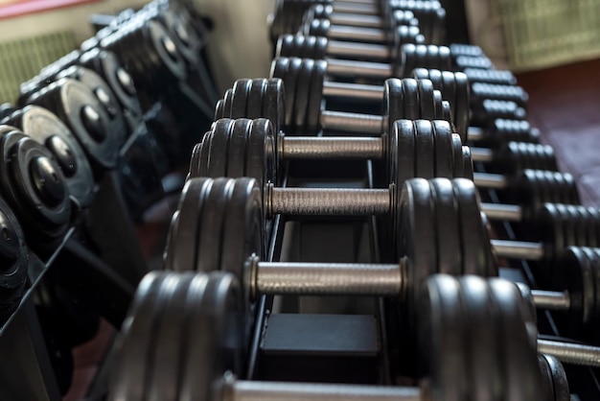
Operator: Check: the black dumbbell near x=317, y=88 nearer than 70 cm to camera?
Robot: No.
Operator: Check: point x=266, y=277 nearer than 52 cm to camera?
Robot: No.
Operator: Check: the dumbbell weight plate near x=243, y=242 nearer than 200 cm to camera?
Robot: Yes.
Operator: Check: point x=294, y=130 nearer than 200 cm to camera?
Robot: Yes.
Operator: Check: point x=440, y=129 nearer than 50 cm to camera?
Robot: No.
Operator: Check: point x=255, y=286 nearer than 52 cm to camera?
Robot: No.
